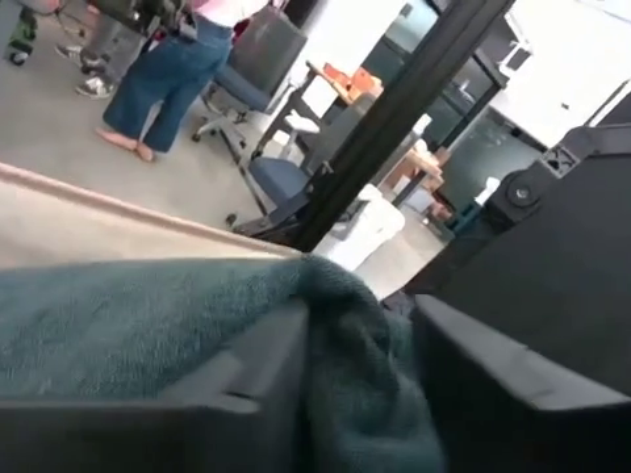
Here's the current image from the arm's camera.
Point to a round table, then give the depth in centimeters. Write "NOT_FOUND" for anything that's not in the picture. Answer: NOT_FOUND
